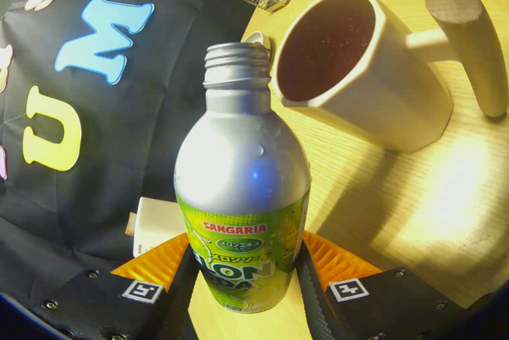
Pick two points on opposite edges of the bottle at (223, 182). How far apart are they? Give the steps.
Real span ≈ 5.9 cm
Edge pixels: (176, 198), (306, 157)
Span in the image = √((306 - 176)² + (198 - 157)²) = 136 px
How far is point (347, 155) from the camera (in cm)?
18.2
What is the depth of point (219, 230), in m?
0.084
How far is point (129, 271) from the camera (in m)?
0.080
